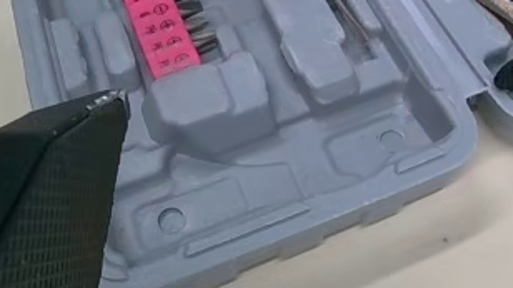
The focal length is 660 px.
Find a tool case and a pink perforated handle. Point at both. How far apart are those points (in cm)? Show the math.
Tool case: pixel (280, 144), depth ≈ 20.4 cm
Pink perforated handle: pixel (162, 35), depth ≈ 22.2 cm
Offset across the image ≈ 5.2 cm
Depth offset = 22.2 − 20.4 = 1.8 cm
Straight-line distance = √(offset across the image² + depth offset²) = √(5.2² + 1.8²) = 5.5 cm
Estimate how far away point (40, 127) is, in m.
0.078
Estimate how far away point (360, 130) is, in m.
0.205
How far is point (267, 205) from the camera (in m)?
0.193
